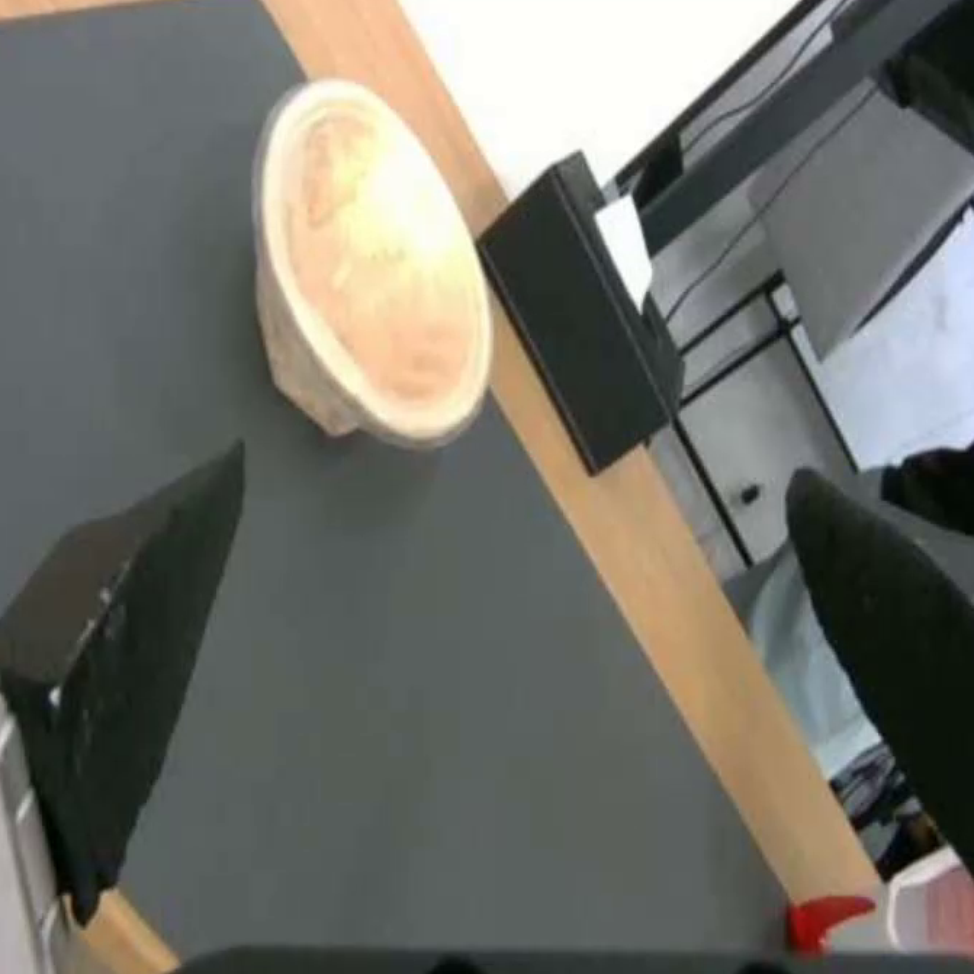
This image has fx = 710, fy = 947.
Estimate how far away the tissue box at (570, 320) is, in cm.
59.0
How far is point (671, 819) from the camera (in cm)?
54.8
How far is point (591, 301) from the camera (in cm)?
61.2
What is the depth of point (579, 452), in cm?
65.6
